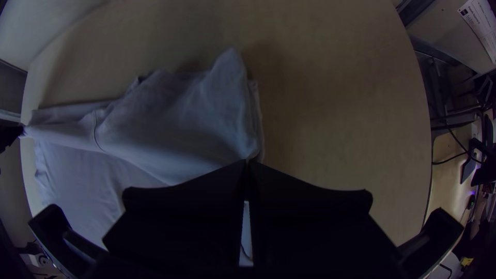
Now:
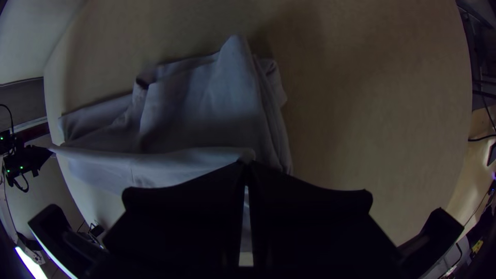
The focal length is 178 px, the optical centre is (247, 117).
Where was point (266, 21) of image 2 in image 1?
[248, 51]
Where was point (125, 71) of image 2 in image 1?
[114, 77]
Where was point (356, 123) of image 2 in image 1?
[322, 137]
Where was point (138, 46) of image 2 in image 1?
[132, 56]
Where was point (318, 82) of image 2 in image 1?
[287, 102]
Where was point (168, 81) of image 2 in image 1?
[158, 86]
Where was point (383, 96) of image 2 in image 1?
[344, 114]
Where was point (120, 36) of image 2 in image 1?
[116, 45]
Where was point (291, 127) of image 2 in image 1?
[263, 140]
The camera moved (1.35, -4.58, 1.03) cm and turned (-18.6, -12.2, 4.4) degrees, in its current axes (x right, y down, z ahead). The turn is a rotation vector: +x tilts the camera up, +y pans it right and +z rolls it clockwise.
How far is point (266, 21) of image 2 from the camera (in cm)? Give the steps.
Match in image 1: (248, 51)
Lens distortion: too large to triangulate
Depth ≈ 14.3 cm
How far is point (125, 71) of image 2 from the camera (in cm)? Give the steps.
Match in image 1: (114, 77)
Lens distortion: too large to triangulate
Depth ≈ 19.0 cm
